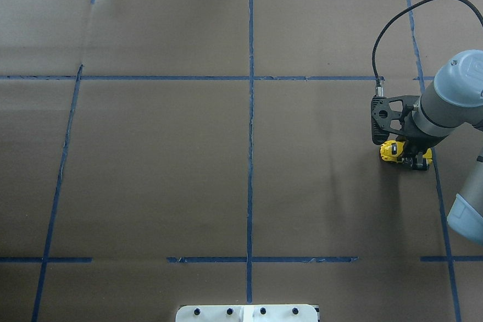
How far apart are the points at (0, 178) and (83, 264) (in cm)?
26.3
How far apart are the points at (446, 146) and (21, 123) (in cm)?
94.2
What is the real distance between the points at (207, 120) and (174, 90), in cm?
11.0
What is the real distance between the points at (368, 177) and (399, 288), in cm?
22.0
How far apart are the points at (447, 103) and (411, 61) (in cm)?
42.1
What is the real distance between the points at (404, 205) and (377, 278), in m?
0.158
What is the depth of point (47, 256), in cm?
75.8
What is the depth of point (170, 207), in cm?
79.5
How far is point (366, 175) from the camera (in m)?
0.820
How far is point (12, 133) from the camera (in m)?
0.845
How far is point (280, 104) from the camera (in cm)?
87.7
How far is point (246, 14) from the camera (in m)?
0.963
